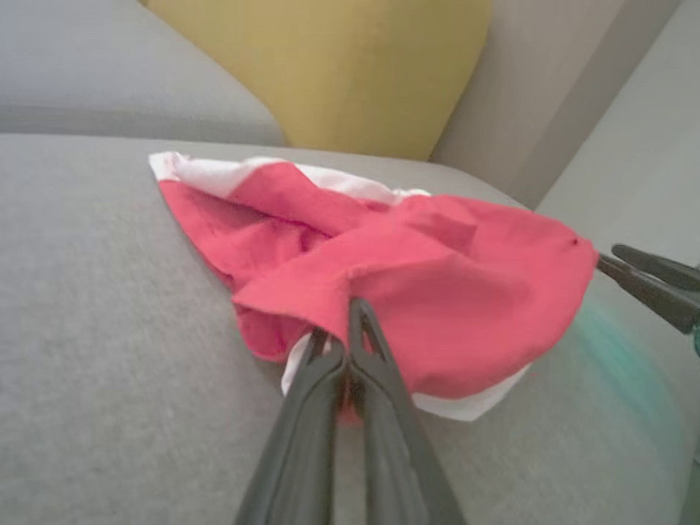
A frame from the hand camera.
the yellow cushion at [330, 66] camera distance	57cm
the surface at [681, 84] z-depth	68cm
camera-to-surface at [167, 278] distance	18cm
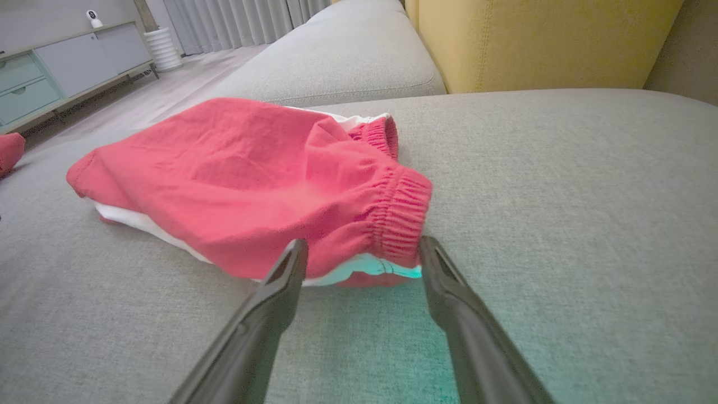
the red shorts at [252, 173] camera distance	17cm
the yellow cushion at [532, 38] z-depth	41cm
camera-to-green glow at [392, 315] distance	14cm
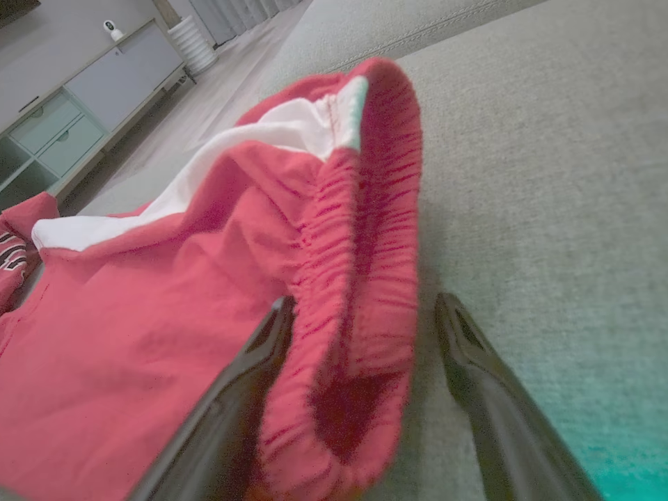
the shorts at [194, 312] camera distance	12cm
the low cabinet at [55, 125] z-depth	195cm
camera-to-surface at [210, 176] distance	13cm
